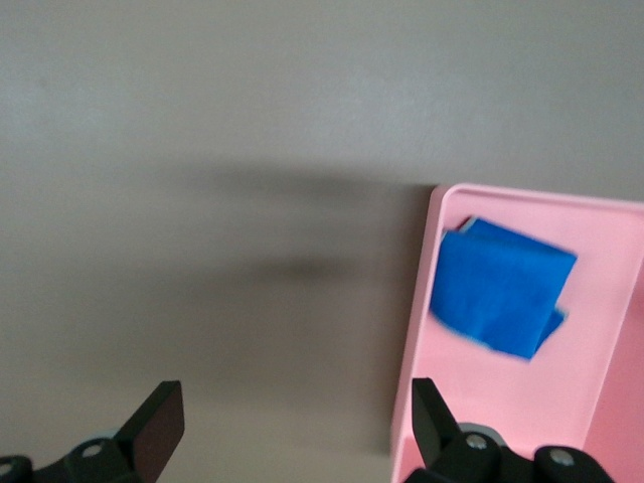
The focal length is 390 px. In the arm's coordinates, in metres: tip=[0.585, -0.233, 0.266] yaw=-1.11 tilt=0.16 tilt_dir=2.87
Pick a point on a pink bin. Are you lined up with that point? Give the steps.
Pink bin: pixel (576, 396)
Going straight down, the gripper lands at: (338, 240)
Offset right in the image ~ 0.274 m
Offset up in the image ~ -0.184 m
Image right, in the arm's axes = (cos(yaw), sin(yaw)) = (cos(-1.11), sin(-1.11)) = (0.445, -0.896)
Image up, in the arm's axes = (-sin(yaw), cos(yaw)) = (0.896, 0.445)
Move = offset right * image right + offset up * image up = 0.274 * (0.445, -0.896) + (-0.184) * (0.896, 0.445) = (-0.043, -0.327) m
New position = tip + move = (0.585, -0.233) + (-0.043, -0.327) = (0.542, -0.560) m
Distance to move = sqrt((-0.043)**2 + (-0.327)**2) = 0.330 m
Lined up (within 0.02 m)? 0.330 >= 0.02, so no
